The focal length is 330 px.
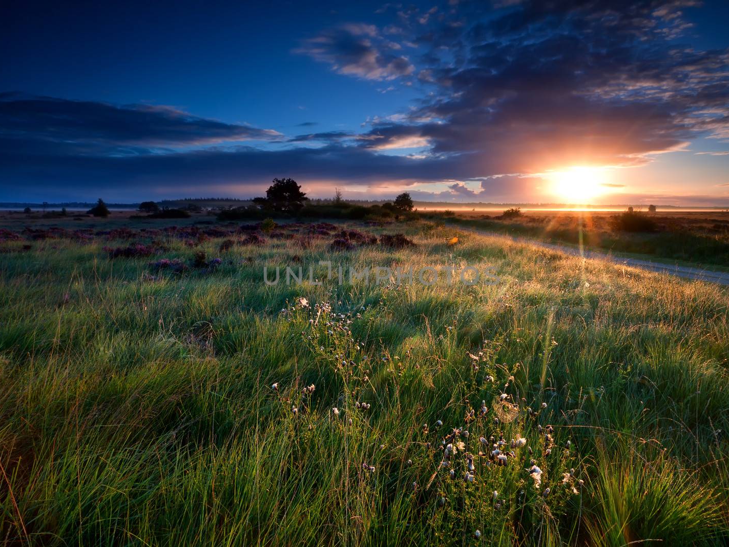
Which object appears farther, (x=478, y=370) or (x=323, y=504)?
(x=478, y=370)

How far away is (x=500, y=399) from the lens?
2.56 meters

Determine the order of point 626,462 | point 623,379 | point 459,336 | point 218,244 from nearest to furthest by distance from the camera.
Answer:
point 626,462, point 623,379, point 459,336, point 218,244

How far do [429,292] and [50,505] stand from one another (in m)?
5.47

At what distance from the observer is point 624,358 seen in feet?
12.8

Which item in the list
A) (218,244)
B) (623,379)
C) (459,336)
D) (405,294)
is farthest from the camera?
(218,244)

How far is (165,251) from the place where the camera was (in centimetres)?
1224

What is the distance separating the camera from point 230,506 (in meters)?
1.84

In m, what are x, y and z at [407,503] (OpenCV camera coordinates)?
(0.25, 1.32, 1.89)

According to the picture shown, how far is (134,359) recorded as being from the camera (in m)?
3.30

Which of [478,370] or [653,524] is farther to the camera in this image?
[478,370]

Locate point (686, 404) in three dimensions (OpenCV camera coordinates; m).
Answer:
(3.07, 1.25, 3.00)

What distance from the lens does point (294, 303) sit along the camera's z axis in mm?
5823

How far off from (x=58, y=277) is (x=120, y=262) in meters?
2.16

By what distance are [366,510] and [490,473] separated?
2.41 ft

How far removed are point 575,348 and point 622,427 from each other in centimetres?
160

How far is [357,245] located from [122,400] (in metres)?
11.9

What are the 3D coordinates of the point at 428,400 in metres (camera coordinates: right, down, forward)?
(0.59, 1.15, 2.99)

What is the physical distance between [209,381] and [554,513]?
2.73 metres

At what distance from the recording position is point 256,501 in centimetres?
178

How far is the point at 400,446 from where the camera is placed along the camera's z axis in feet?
7.22

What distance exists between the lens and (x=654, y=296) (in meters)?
6.82

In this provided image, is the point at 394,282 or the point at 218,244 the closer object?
the point at 394,282
